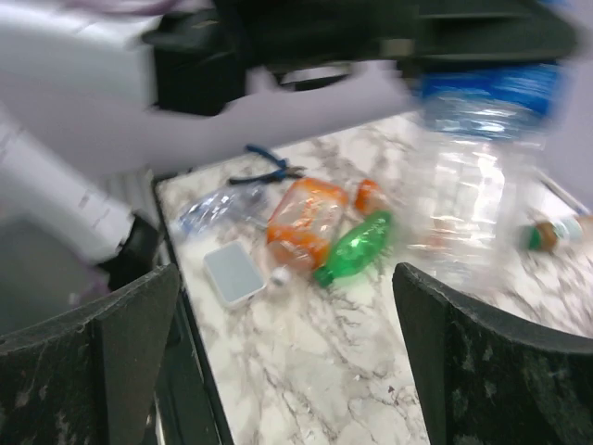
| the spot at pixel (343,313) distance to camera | 0.546 meters |
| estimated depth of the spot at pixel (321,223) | 0.575 meters |
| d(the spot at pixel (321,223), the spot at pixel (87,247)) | 0.324 meters |
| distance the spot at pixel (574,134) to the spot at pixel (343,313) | 0.555 meters |
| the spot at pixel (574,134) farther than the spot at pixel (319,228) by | 0.103 meters |
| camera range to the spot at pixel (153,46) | 0.245 meters |
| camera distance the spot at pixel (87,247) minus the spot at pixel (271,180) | -0.285 meters |
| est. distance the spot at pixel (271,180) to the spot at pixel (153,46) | 0.469 meters |
